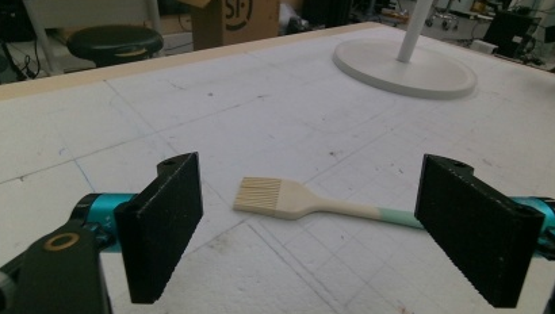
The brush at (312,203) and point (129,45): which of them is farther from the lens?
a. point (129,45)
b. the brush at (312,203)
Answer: a
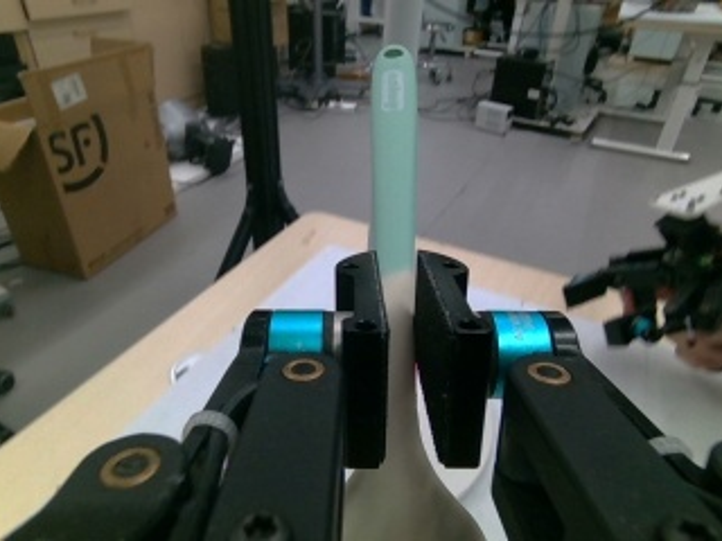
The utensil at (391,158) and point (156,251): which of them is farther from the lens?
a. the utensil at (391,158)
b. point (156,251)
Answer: b
